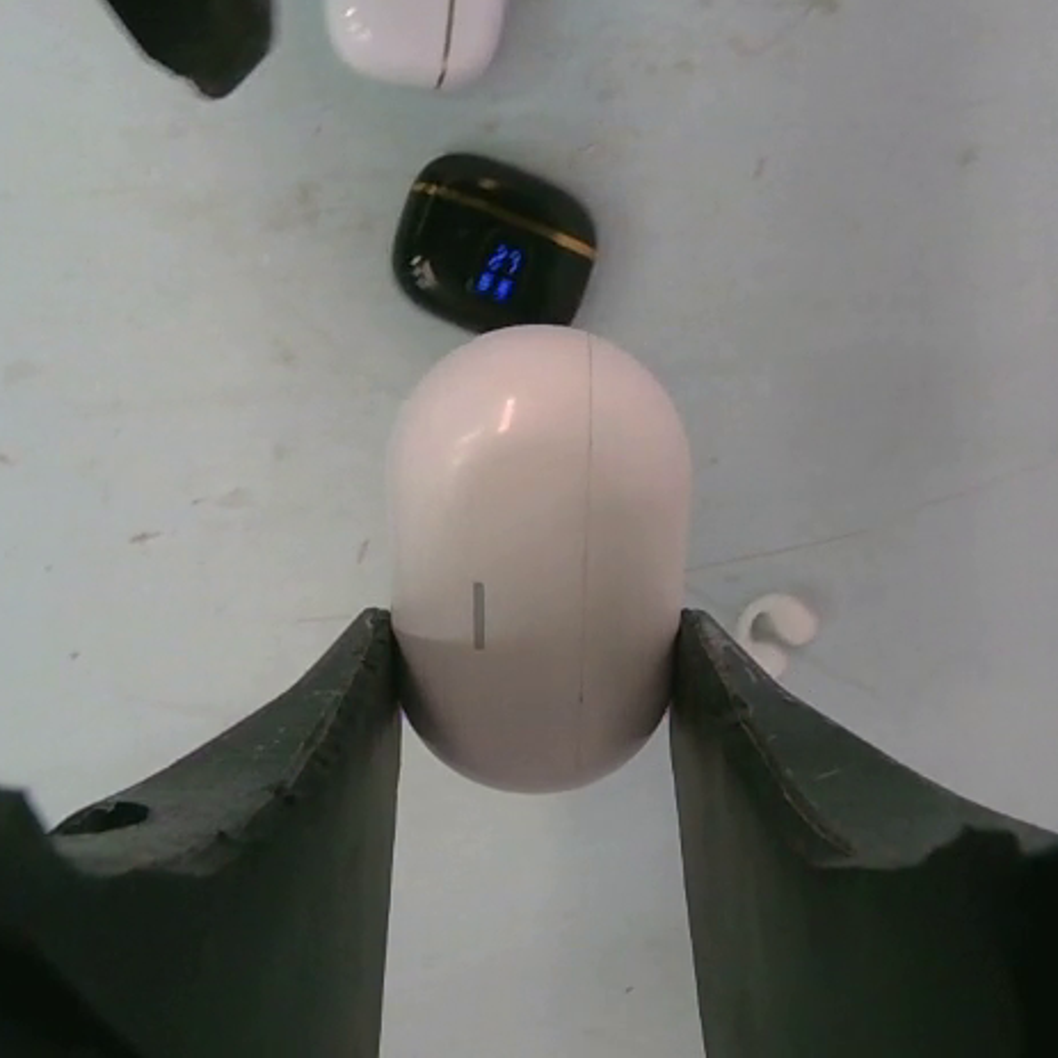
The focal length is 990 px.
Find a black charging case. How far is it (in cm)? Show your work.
Position in the image: (497, 238)
Edge pixels: (401, 218), (588, 280)
Span in the image = √((588 - 401)² + (280 - 218)²) = 197 px
Physical span ≈ 5.2 cm
Depth = focal length · physical span / span in the image = 990 · 5.2 / 197 = 26.1 cm
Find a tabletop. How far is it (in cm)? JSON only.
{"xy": [1052, 302], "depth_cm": 33.8}
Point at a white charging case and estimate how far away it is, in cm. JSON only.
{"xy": [535, 510], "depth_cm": 12.0}
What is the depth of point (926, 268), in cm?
32.1
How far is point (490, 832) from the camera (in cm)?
30.4
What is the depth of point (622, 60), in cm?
27.9
